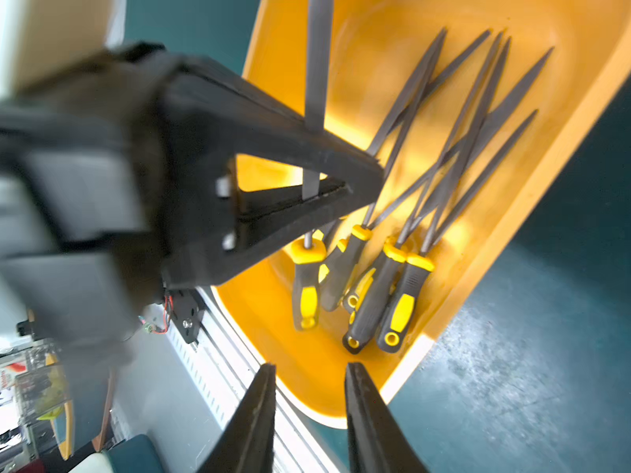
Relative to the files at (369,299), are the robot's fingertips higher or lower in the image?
Lower.
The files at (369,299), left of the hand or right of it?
Right.
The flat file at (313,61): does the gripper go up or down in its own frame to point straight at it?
Up.
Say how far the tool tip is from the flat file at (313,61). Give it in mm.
100 mm.
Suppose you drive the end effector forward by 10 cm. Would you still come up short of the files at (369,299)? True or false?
False.
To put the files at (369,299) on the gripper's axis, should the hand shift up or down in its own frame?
Down.
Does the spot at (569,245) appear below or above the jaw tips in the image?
Above.
